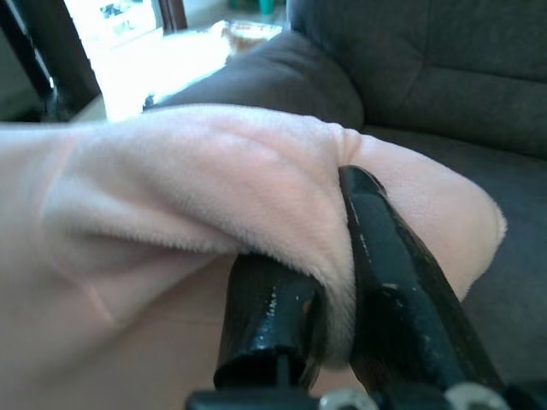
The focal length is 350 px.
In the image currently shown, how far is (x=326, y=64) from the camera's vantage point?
654 mm

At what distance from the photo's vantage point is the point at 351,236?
6.2 centimetres

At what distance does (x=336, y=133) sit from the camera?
10.6 cm

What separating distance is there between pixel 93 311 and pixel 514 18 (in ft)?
2.32

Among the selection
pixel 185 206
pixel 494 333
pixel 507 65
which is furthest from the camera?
pixel 507 65

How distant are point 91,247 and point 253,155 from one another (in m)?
0.04

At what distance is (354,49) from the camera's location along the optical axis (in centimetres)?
64.6

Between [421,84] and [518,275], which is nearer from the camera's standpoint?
[518,275]

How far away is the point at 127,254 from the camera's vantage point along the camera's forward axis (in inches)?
2.79

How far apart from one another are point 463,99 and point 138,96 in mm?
849

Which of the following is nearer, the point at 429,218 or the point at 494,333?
the point at 429,218

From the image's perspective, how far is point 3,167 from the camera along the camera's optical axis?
9.5 cm

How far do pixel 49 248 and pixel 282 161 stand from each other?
57 millimetres

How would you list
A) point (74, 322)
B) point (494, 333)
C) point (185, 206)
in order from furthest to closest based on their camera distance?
point (494, 333) > point (74, 322) > point (185, 206)

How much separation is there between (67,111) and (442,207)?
3.727 ft

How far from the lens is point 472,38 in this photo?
57.2 centimetres

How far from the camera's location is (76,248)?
7.4 cm

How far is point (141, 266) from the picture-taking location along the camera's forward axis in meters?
0.07

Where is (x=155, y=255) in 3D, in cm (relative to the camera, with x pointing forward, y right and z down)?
(6.9, -2.3, 1.1)

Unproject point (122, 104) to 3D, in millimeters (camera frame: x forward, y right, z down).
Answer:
(987, -431, -274)

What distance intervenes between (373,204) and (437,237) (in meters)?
0.03

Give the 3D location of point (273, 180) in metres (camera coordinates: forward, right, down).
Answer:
(0.061, 0.000, -0.003)

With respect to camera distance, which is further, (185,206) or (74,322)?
(74,322)
